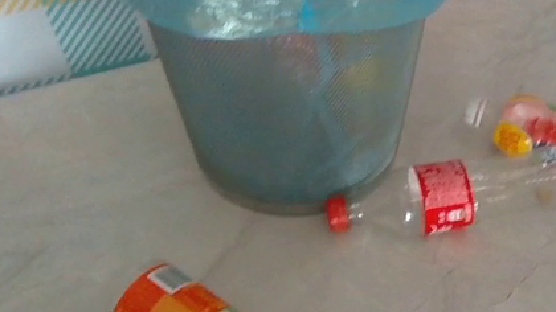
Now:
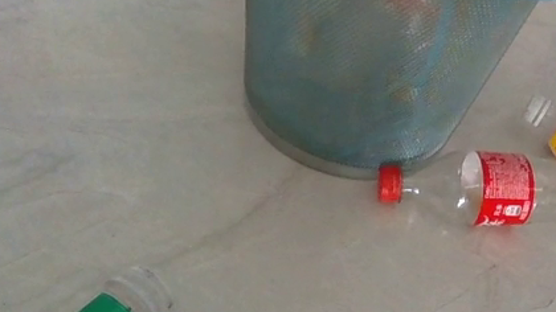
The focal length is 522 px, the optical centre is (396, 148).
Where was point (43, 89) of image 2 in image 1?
[10, 192]
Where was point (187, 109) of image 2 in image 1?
[145, 182]
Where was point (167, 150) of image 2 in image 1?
[130, 225]
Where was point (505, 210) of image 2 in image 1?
[448, 217]
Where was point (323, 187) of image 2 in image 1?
[279, 229]
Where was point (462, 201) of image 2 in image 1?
[409, 215]
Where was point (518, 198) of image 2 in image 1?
[457, 203]
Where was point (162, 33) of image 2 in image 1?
[115, 115]
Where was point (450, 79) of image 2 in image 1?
[366, 109]
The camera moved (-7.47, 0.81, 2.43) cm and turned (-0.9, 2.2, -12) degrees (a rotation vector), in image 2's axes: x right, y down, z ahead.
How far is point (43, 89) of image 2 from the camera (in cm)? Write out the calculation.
In image 1: (10, 192)
Lens distortion: small
Without the rotation = (10, 192) rotated by (0.9, -2.2, 12) degrees = (-22, 99)
Disparity in x = -22 − 43 = -65 px
Pixels from centre = -22 − 396 = -418 px
Depth = (focal length × move right − pixels from centre × move ahead) / disparity = (522 × (-7.47) − (-418) × 2.43) / (-65) = (-3899.34 − (-1015.74)) / (-65) = -2883.6 / (-65) = 44.4 cm
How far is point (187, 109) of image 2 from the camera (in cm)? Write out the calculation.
In image 1: (145, 182)
Lens distortion: small
Without the rotation = (145, 182) rotated by (0.9, -2.2, 12) degrees = (119, 118)
Disparity in x = 119 − 187 = -68 px
Pixels from centre = 119 − 396 = -277 px
Depth = (focal length × move right − pixels from centre × move ahead) / disparity = (522 × (-7.47) − (-277) × 2.43) / (-68) = (-3899.34 − (-673.11)) / (-68) = -3226.23 / (-68) = 47.4 cm
